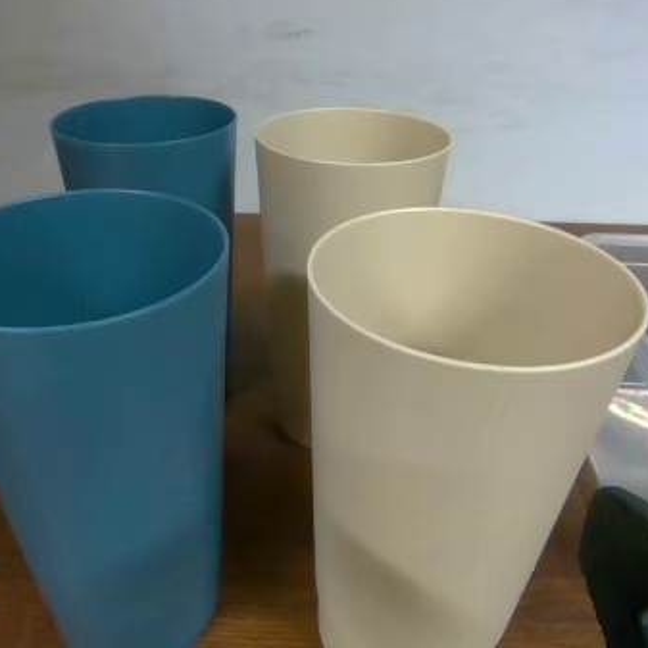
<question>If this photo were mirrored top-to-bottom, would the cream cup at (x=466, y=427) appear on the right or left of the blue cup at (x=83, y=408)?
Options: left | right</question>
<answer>right</answer>
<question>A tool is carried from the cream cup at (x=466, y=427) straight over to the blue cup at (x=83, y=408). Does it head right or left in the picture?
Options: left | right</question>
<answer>left</answer>
